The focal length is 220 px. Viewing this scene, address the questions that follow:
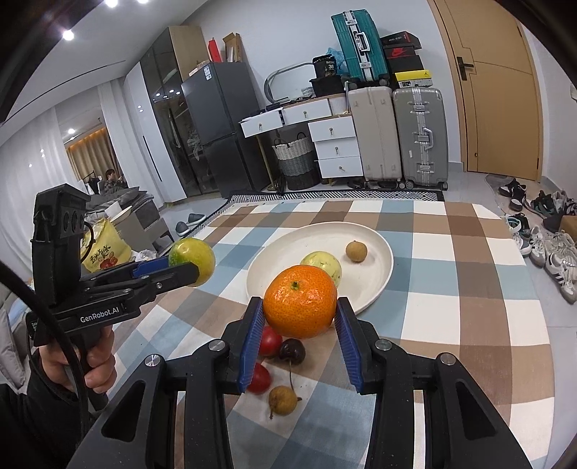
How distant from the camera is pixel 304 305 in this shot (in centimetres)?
10.2

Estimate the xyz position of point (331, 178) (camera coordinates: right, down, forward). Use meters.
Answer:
(0.260, -0.590, 1.757)

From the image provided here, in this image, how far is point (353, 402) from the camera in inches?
6.13

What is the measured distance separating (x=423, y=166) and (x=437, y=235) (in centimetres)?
125.4

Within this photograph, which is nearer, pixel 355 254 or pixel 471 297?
pixel 471 297

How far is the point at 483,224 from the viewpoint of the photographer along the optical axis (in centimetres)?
28.0

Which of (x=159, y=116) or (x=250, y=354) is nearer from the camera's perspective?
(x=250, y=354)

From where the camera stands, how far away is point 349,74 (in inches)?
45.73

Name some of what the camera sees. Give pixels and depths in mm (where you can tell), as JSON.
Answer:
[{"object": "white plate", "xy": [370, 288], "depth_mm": 253}, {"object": "small brown fruit", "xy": [356, 250], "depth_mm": 286}, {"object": "yellow fruit", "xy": [323, 266]}]

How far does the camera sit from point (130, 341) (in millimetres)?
274

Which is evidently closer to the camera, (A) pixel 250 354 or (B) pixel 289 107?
(A) pixel 250 354

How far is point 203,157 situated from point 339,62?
1.746 metres

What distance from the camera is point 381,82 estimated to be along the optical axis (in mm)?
1081

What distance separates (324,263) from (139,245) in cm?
131.1

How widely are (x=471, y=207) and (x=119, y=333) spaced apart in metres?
0.716

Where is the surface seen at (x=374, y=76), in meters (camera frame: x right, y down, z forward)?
(0.493, -1.143, 1.066)

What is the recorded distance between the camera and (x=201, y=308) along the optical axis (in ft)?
1.006

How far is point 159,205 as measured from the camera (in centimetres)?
300.7
